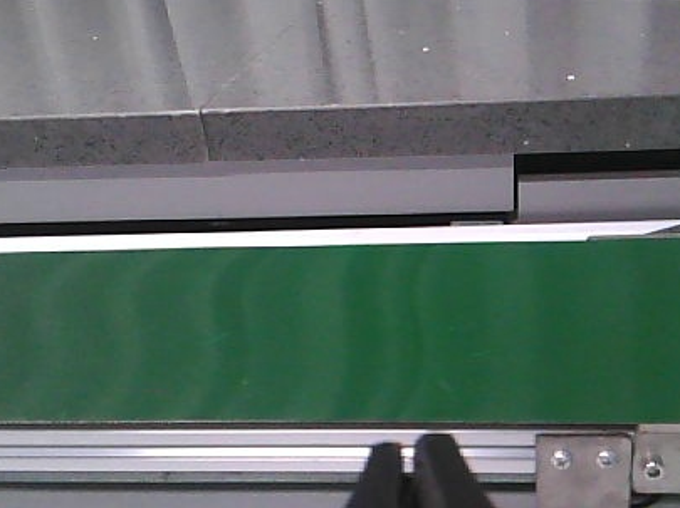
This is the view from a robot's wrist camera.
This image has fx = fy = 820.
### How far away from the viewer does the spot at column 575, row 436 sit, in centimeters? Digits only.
28.7

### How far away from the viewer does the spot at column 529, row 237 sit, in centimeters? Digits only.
58.3

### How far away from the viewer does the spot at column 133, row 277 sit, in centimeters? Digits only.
43.8

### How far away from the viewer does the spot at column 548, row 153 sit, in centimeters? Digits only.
57.7

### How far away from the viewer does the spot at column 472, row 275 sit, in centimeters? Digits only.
39.7

